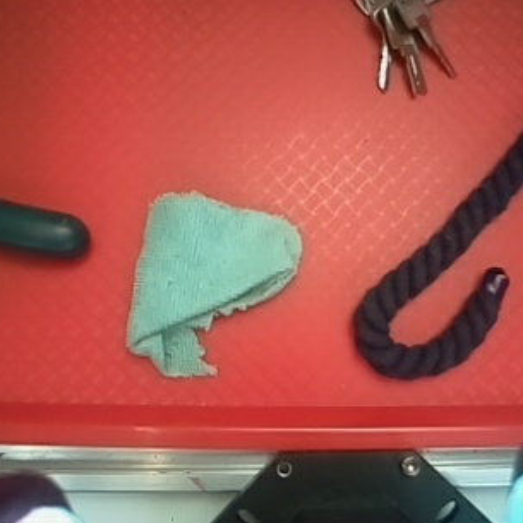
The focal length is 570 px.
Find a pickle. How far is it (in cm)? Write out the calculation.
Position in the image: (19, 227)
Edges: (15, 250), (25, 207)
Size in the image = √((25 − 15)² + (250 − 207)²) = 44 px
Actual size ≈ 2.2 cm
Distance = focal length × actual size / size in the image = 570 × 2.2 / 44 = 28.5 cm
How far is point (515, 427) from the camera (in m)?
0.27
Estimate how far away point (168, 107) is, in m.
0.29
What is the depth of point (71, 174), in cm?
29.2
